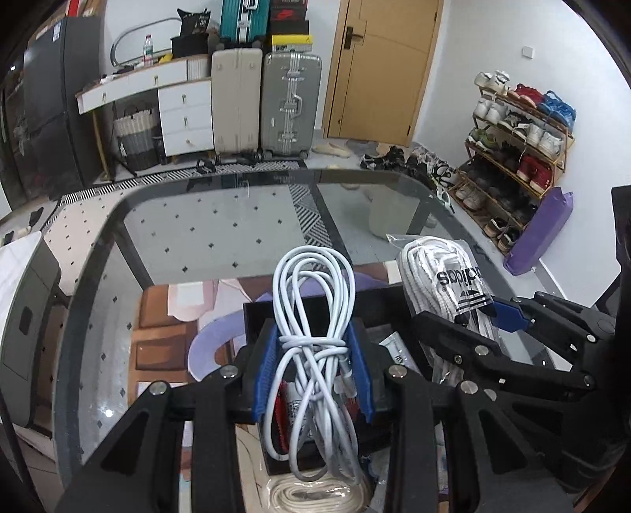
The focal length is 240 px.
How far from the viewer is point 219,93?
108.4 centimetres

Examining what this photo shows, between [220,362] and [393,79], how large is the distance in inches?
90.16

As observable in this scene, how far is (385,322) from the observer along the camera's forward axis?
0.771 ft

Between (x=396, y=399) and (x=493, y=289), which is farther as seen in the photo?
(x=493, y=289)

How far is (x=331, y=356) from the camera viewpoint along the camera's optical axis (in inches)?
3.97

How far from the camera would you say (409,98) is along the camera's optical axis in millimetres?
1710

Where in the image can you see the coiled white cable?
(314,308)

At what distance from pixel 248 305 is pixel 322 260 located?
66 mm

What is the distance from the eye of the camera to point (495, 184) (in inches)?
44.55

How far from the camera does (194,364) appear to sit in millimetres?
191

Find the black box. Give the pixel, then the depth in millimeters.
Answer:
[379,304], 207 millimeters

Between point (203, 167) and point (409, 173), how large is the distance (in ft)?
3.969

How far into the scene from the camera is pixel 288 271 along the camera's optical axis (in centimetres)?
13.1

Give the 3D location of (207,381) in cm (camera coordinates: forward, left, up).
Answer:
(7.0, 3.6, -4.1)

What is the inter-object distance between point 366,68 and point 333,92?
371 mm

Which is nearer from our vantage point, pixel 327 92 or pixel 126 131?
pixel 126 131

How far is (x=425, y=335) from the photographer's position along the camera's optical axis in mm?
119

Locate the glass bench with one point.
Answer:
(221, 221)

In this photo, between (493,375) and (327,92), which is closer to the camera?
(493,375)

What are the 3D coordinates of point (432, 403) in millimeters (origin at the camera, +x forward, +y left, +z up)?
(63, -39, -46)
